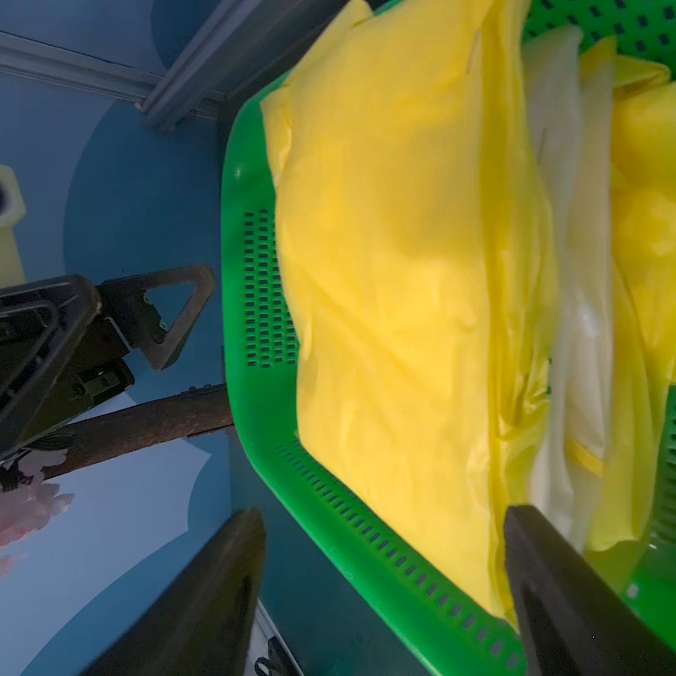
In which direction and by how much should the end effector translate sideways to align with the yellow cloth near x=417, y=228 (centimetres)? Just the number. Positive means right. 1.6
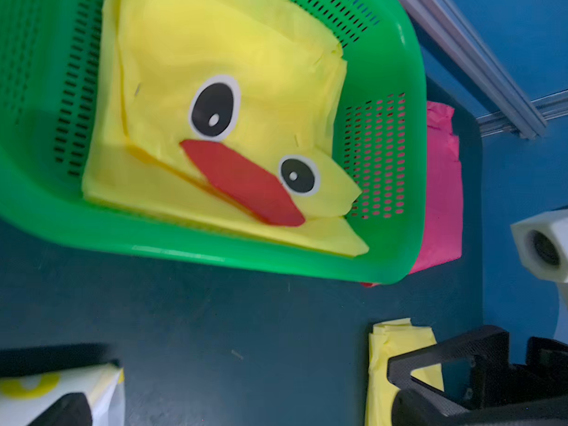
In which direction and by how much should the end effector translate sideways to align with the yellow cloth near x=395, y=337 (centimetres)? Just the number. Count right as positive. 20.7
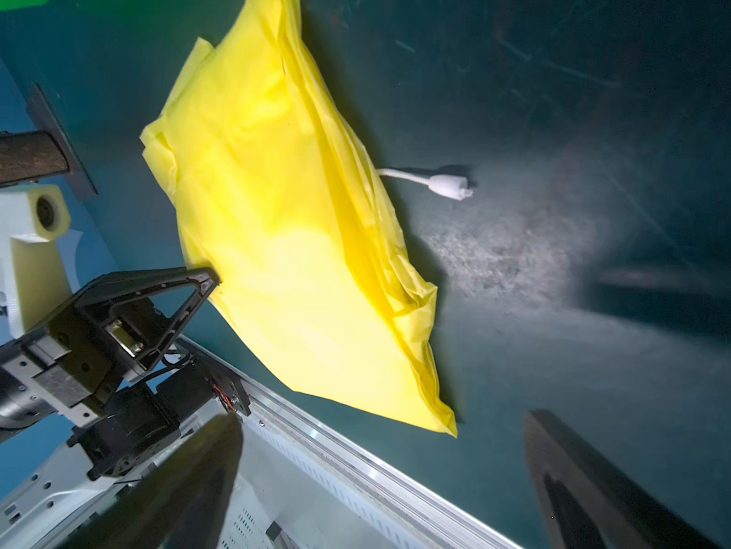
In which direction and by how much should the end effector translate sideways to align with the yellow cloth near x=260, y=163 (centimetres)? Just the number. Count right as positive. -6.0
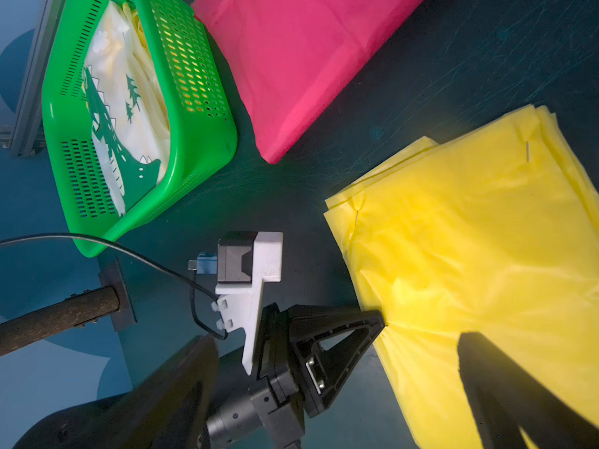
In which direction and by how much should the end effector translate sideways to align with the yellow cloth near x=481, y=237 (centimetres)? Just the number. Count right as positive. 11.5
